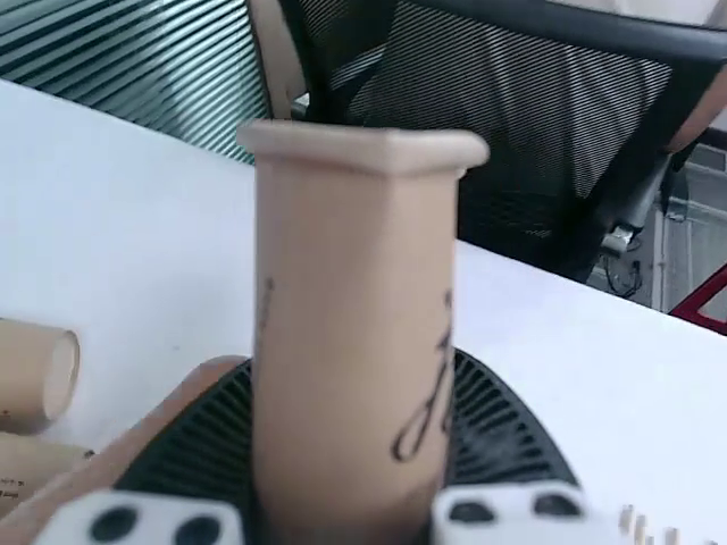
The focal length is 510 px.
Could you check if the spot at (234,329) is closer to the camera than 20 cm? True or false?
false

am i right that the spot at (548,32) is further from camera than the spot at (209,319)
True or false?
true

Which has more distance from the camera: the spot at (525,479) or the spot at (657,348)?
spot at (657,348)

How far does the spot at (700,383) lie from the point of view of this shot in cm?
36.6

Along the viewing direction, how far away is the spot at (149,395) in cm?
33.2

